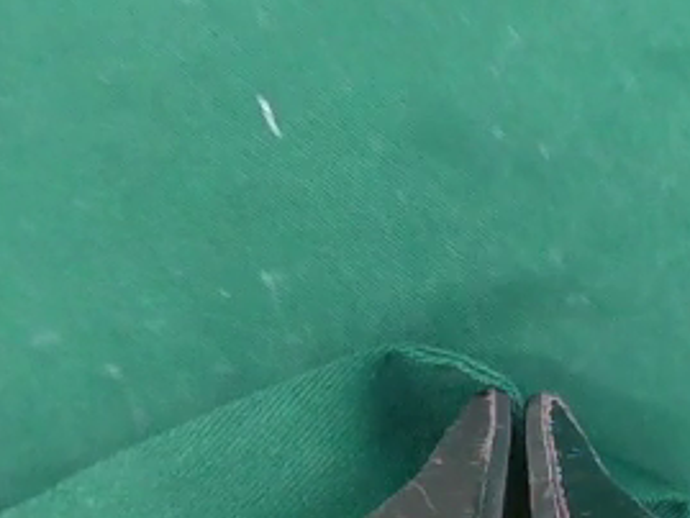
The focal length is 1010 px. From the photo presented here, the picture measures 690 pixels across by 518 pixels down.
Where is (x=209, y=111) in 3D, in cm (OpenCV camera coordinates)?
(-2.3, -2.6, 18.4)

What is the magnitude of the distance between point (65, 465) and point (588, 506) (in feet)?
0.383

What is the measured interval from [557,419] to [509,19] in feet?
0.249

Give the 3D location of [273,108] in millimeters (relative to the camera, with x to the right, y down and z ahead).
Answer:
(-12, -26, 182)

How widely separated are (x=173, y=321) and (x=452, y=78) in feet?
0.212

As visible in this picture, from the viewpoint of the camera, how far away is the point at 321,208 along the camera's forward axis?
17.9cm

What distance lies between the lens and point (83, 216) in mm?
189

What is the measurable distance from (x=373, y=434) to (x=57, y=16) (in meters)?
0.093

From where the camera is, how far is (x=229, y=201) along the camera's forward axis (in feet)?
0.599

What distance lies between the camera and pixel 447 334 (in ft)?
0.565

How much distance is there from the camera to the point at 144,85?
7.37 inches

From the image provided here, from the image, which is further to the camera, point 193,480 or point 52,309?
point 52,309

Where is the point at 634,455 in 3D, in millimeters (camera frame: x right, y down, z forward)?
(48, 33, 163)

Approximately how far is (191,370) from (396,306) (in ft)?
0.124

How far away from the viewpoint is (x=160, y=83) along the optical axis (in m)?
0.187

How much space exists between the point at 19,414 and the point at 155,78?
6.4cm

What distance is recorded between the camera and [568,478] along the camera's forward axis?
0.104 m

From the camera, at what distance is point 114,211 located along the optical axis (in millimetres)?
187

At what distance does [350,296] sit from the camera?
177 mm

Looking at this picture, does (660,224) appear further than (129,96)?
No
